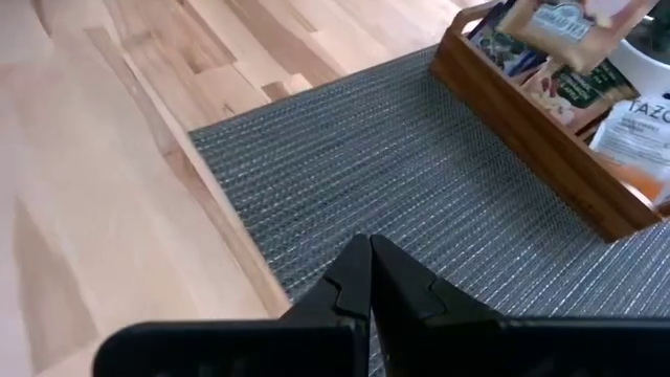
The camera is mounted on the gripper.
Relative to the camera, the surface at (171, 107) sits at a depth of 281 millimetres.
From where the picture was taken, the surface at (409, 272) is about 77 millimetres away.
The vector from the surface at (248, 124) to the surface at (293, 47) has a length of 114 millimetres.
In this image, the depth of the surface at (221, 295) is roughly 213 millimetres.
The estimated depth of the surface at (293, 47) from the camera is 350 millimetres.
